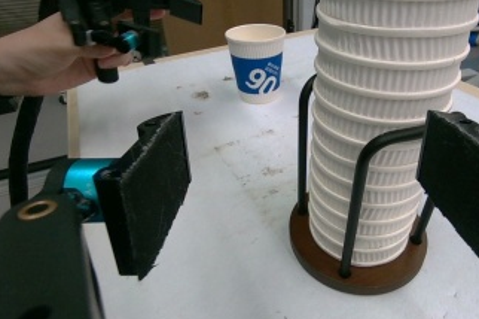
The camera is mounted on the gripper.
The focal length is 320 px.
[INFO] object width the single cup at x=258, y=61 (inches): 2.6
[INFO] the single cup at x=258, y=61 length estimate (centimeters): 11.4
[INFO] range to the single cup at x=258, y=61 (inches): 16.3
